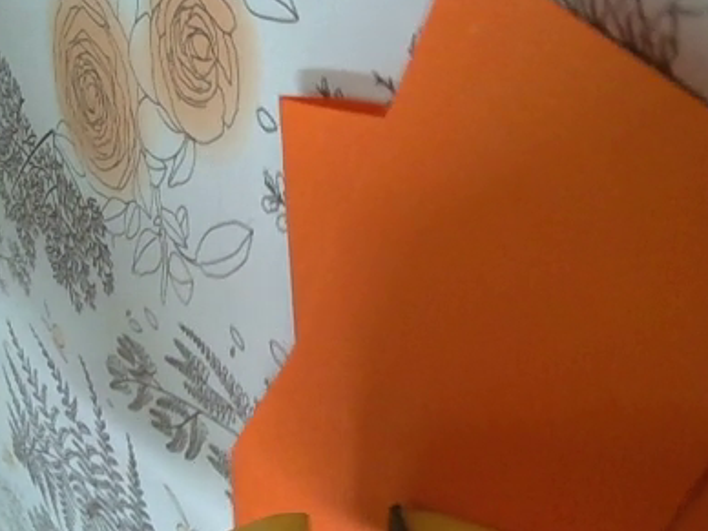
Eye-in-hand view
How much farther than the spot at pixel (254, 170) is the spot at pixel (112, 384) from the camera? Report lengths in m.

About 0.076 m further away.

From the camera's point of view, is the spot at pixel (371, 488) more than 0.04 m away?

yes

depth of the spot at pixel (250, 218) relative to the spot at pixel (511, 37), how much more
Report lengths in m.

About 0.045 m further away.

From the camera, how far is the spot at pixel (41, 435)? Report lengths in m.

Looks like 0.258 m.

